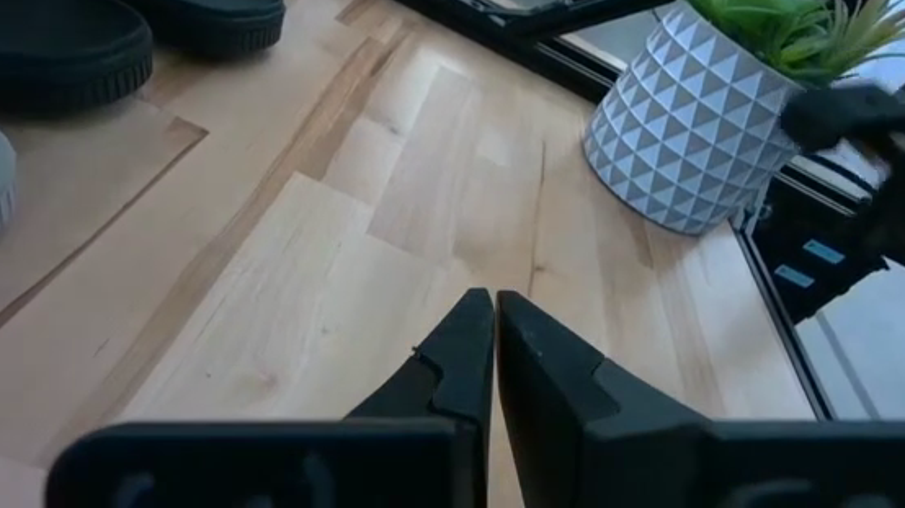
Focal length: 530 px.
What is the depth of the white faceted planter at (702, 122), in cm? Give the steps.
Real size ~ 10.8 cm
Endpoints: (638, 210), (751, 55)
Size in the image = sqrt((751 - 638)**2 + (210 - 55)**2) = 192 px
Depth = focal length * real size / size in the image = 530 * 10.8 / 192 = 29.8 cm
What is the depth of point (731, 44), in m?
0.286
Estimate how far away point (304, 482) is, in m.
0.035
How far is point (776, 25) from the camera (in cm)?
31.3
